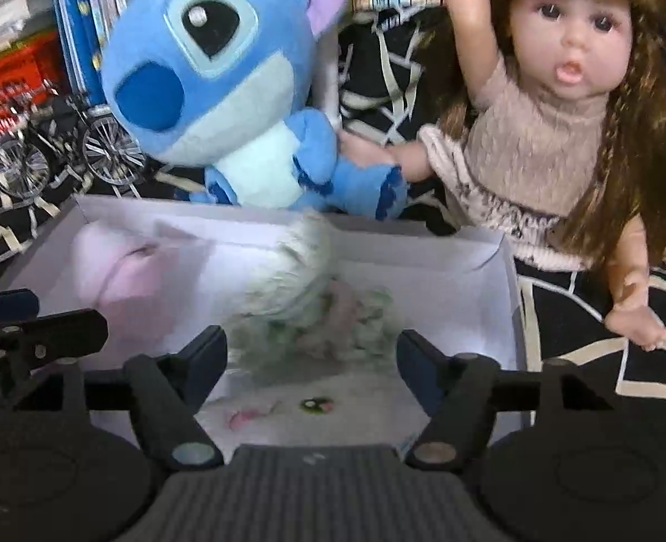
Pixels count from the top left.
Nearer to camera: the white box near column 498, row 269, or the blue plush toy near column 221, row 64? blue plush toy
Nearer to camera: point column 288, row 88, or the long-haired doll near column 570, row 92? long-haired doll near column 570, row 92
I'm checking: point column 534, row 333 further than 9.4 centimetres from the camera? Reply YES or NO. YES
